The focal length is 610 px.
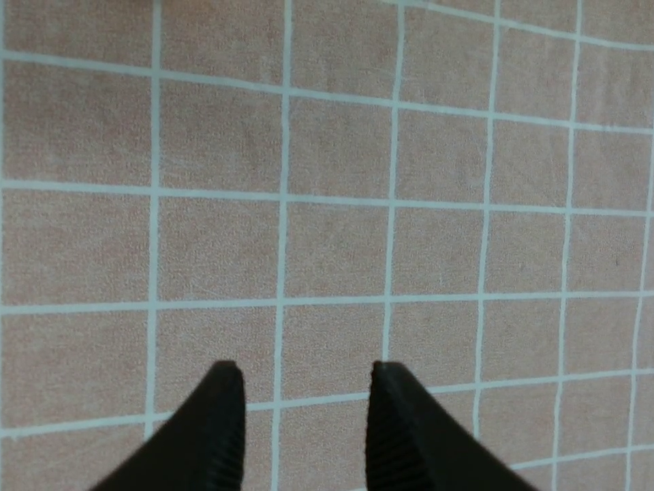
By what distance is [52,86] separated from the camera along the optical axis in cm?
19.6

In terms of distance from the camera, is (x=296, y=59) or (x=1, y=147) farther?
(x=296, y=59)

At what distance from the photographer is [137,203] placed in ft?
0.686

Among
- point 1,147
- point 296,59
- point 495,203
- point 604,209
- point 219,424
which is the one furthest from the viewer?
point 604,209

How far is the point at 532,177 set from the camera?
284mm

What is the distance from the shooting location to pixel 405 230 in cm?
25.7

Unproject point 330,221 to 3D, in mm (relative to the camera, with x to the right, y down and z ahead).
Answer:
(1, -9, 242)

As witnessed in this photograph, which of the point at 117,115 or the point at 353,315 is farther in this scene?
the point at 353,315

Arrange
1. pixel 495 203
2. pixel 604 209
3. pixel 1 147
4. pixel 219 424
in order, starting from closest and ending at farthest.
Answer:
pixel 219 424 < pixel 1 147 < pixel 495 203 < pixel 604 209

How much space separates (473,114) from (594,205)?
0.264ft

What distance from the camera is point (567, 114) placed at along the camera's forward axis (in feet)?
0.953

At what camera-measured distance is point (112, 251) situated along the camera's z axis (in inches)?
8.11

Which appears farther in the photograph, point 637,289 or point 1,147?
point 637,289

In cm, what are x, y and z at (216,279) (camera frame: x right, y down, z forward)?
(-4.0, 1.3, 22.3)

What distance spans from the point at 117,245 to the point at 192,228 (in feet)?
0.087

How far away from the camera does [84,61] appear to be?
19.9 centimetres

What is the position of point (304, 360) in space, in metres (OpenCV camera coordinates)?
(-0.009, 0.045, 0.240)

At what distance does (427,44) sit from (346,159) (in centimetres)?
6.1

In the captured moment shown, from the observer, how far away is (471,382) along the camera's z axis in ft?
0.904

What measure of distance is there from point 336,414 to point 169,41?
0.507 feet

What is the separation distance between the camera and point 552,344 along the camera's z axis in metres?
0.295

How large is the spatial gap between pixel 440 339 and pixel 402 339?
0.063 ft

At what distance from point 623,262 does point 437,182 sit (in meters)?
0.116
